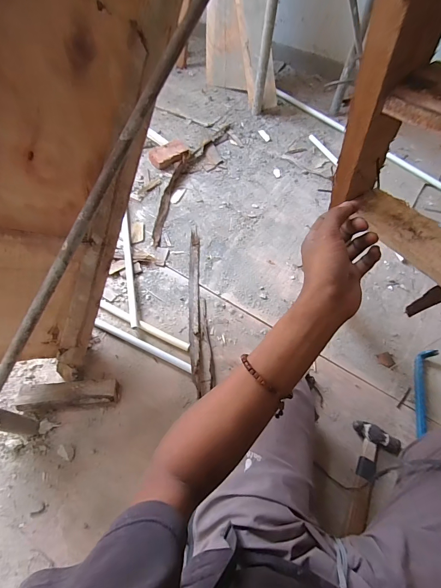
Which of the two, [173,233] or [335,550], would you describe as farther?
[173,233]

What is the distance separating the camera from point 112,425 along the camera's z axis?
77.4 centimetres

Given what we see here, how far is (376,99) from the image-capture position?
0.992ft

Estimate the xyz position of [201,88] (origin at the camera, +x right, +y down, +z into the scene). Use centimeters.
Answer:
(-10.0, -106.8, 159.9)

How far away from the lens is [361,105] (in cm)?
32.6

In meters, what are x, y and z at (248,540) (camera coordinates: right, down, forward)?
(0.039, 0.353, 0.442)

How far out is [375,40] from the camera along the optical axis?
0.265 meters

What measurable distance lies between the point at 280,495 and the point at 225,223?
2.894 feet

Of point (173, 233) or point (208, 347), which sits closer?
point (208, 347)

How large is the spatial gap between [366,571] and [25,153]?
86.1 centimetres

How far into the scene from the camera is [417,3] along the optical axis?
0.228 metres

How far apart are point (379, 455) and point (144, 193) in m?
1.141

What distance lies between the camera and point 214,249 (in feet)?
3.530

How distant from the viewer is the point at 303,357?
0.310 m

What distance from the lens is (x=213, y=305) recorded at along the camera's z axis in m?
0.962

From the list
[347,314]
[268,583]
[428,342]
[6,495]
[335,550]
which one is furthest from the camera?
[428,342]

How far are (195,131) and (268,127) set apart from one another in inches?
13.41

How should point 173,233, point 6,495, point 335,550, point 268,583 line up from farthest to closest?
point 173,233, point 6,495, point 335,550, point 268,583

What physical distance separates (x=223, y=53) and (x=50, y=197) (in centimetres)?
140.7

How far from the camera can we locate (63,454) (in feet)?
2.410

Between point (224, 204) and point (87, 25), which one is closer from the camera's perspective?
point (87, 25)

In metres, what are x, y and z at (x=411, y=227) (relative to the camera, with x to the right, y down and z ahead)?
(0.260, -0.090, 0.420)

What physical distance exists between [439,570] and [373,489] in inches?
11.46
